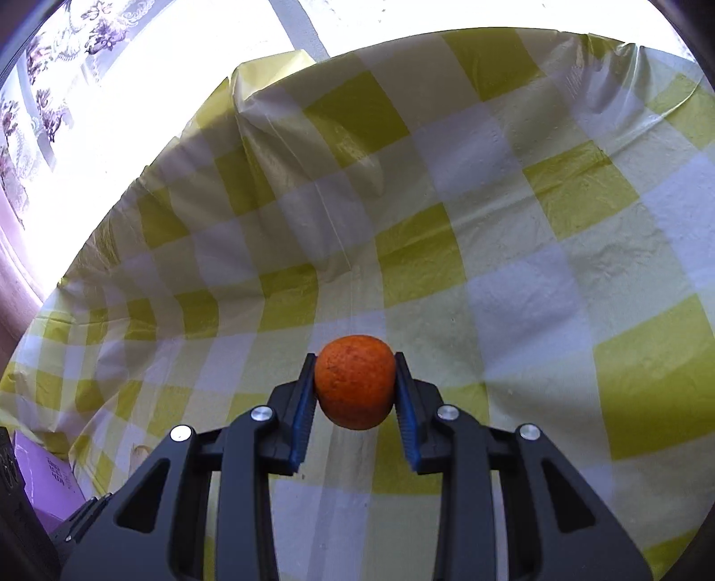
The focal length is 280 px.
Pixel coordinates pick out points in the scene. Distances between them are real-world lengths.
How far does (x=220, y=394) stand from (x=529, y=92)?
1.022 ft

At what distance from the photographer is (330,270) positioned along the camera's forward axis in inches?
8.41

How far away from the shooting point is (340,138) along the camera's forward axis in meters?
0.171

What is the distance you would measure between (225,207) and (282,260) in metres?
0.069

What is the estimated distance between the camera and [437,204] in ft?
0.538

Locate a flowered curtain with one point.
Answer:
(45, 89)

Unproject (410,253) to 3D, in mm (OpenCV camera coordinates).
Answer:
(35, -27, 176)

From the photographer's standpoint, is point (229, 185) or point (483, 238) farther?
point (229, 185)

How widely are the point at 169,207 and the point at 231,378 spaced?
16.4cm

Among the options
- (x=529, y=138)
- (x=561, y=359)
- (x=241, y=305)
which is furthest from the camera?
(x=241, y=305)

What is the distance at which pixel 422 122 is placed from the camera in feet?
0.509

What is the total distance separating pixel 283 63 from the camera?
152 mm

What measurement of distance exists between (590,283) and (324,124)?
0.186 metres

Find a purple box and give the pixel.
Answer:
(40, 474)

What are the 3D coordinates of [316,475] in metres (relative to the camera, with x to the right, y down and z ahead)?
(-0.021, 0.095, 0.122)

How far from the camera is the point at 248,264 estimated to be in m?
0.227

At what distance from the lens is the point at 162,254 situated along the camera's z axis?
223mm

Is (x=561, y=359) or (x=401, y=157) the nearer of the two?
(x=561, y=359)

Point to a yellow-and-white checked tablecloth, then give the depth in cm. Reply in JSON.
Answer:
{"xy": [492, 268], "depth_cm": 13.7}

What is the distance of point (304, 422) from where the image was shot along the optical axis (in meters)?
0.080
